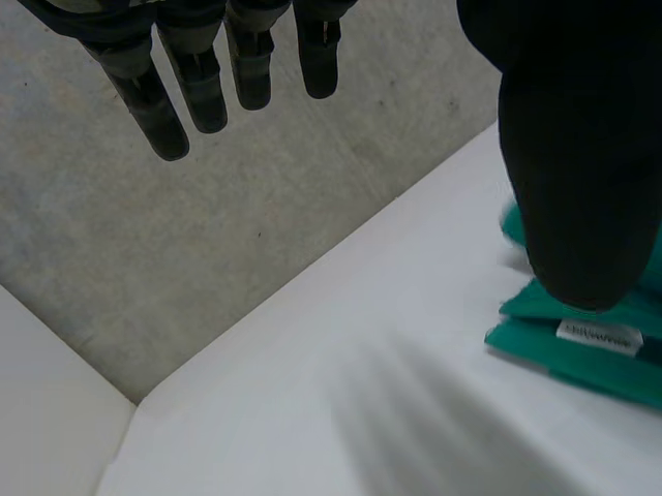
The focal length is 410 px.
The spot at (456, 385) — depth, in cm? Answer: Roughly 28.7 cm.
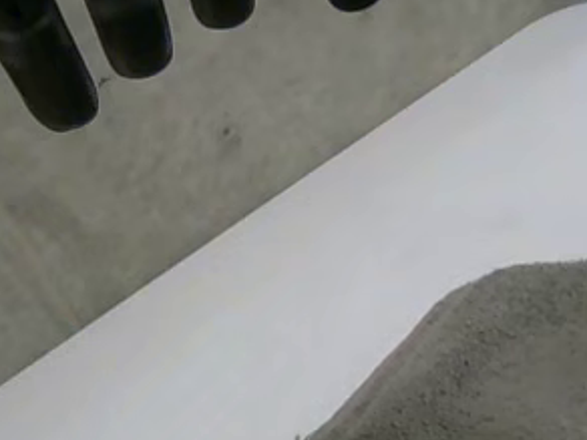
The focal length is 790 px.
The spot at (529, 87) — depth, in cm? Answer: Roughly 70.1 cm.
